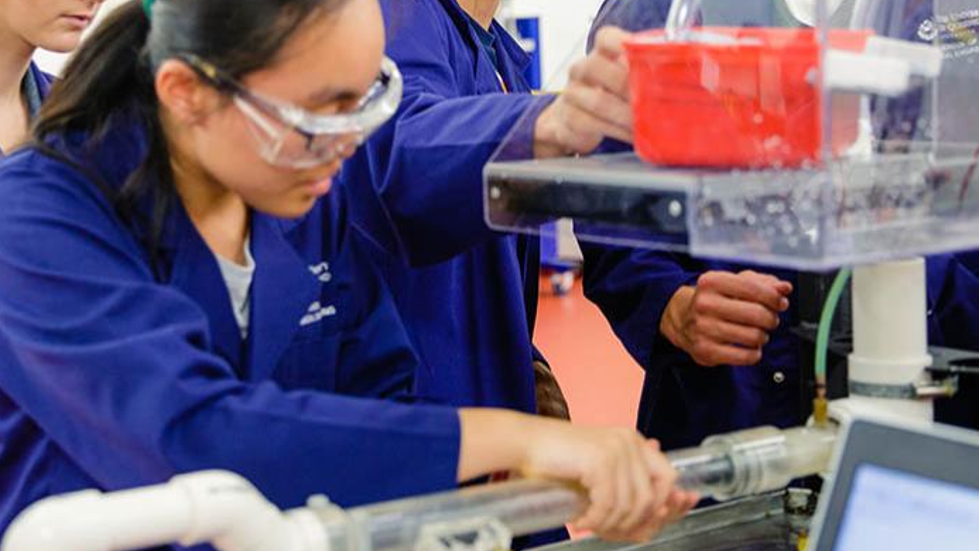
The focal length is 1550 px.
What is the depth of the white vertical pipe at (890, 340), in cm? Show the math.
Opposite edges: (916, 258), (920, 419)
Physical size ≈ 12.0 cm
Apparent size = √((920 − 916)² + (419 − 258)²) = 161 px
Distance = focal length × physical size ÷ apparent size = 1550 × 12.0 ÷ 161 = 115.5 cm
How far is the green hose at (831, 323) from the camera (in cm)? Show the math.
Opposite edges: (847, 269), (819, 386)
Physical size ≈ 9.6 cm
Apparent size = √((847 − 819)² + (386 − 269)²) = 120 px
Distance = focal length × physical size ÷ apparent size = 1550 × 9.6 ÷ 120 = 124.0 cm
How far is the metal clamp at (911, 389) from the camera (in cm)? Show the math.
Opposite edges: (847, 388), (958, 388)
Physical size ≈ 8.3 cm
Apparent size = 958 − 847 = 111 px
Distance = focal length × physical size ÷ apparent size = 1550 × 8.3 ÷ 111 = 115.9 cm
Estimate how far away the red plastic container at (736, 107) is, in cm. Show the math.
Opposite edges: (630, 98), (825, 98)
Physical size ≈ 13.4 cm
Apparent size = 825 − 630 = 195 px
Distance = focal length × physical size ÷ apparent size = 1550 × 13.4 ÷ 195 = 106.5 cm
